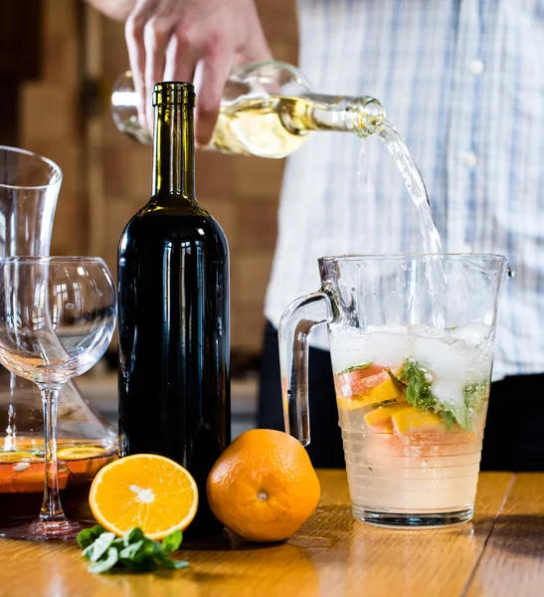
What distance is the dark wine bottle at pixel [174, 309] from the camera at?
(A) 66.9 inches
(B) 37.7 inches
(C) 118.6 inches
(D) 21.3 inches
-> (B)
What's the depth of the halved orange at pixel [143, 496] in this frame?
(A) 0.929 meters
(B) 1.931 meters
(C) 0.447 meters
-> (A)
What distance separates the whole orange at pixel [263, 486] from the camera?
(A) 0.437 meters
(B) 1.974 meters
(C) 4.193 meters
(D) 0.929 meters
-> (D)
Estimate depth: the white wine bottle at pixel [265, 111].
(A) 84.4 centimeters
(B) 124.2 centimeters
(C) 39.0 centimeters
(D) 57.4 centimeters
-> (B)
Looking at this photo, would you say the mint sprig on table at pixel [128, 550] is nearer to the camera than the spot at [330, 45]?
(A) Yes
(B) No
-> (A)
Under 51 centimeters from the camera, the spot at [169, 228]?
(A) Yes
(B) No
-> (B)
